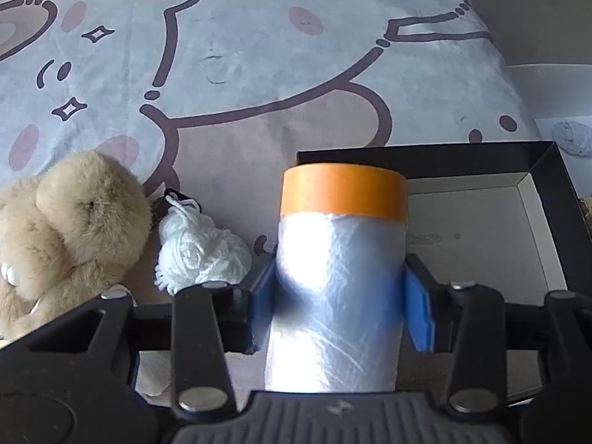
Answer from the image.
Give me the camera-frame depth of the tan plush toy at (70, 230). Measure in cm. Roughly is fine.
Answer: 25 cm
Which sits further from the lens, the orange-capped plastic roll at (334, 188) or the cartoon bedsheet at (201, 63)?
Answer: the cartoon bedsheet
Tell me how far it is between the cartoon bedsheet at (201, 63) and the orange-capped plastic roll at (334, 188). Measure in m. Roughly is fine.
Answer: 0.33 m
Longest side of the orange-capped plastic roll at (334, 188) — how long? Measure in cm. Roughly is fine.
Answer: 4 cm
